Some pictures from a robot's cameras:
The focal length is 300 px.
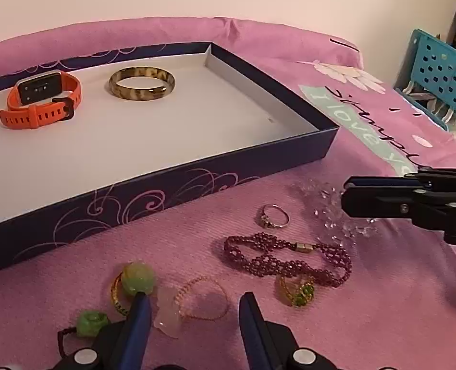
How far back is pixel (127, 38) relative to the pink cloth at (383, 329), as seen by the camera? By about 0.186 m.
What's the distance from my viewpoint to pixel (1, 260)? Estimated at 0.105 m.
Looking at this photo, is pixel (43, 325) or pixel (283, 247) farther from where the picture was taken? Pixel (283, 247) is the more distant one.
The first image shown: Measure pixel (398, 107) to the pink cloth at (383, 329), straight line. Looks like 0.387 m.
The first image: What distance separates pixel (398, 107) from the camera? The depth is 0.404 m.
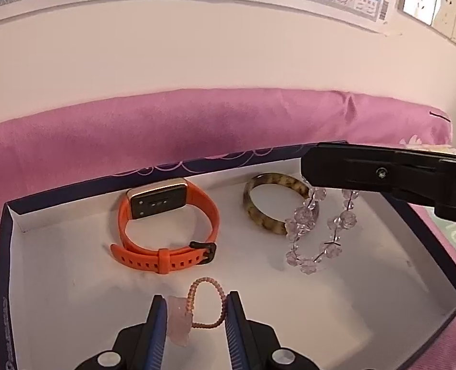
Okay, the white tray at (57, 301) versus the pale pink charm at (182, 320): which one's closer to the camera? The pale pink charm is nearer.
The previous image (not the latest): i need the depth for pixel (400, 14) Pixel (400, 14) sits about 0.593 m away.
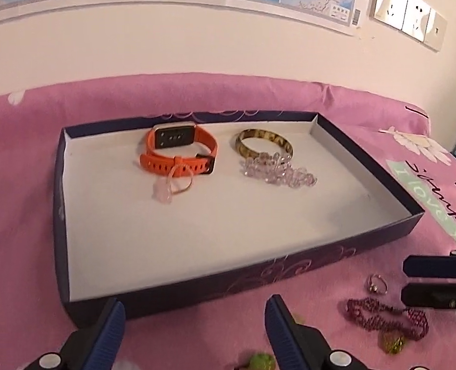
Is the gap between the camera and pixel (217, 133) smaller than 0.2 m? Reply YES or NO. NO
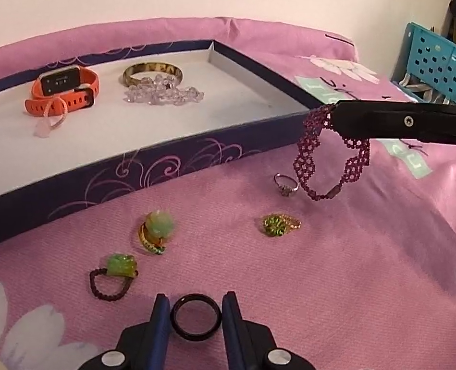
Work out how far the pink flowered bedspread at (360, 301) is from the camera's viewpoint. Estimated at 0.143 m.
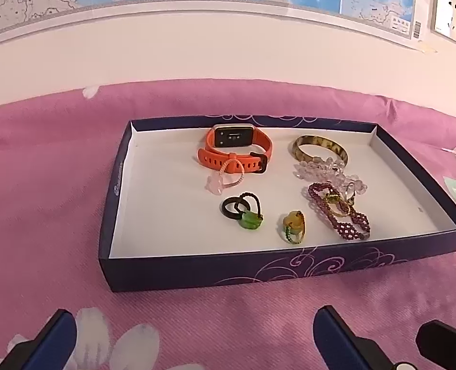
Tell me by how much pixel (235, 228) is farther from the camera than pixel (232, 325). Something like 0.062 m.
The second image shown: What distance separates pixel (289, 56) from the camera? Looks like 0.301 m.
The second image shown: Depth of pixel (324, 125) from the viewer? It's 0.346 m away.
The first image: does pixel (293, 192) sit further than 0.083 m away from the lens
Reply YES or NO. YES
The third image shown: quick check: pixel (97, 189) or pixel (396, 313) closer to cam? That would be pixel (396, 313).
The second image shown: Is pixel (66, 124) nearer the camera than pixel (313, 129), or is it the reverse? Closer: pixel (66, 124)
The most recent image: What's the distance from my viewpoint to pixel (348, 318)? It's roughly 0.159 m from the lens.
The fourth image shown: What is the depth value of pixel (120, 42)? Roughly 0.340 m from the viewpoint.
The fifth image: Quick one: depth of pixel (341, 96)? I'd say 0.394 m.
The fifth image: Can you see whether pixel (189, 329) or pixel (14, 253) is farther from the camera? It's pixel (14, 253).
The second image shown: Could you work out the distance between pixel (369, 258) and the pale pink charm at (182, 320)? Somewhere around 0.157 m.
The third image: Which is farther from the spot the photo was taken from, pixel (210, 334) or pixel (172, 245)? Pixel (172, 245) is the farther one.
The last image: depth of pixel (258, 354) 0.138 m.
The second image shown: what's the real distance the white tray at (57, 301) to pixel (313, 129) My estimate is 0.315 m.
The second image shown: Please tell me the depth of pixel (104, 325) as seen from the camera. Estimated at 0.138 m.
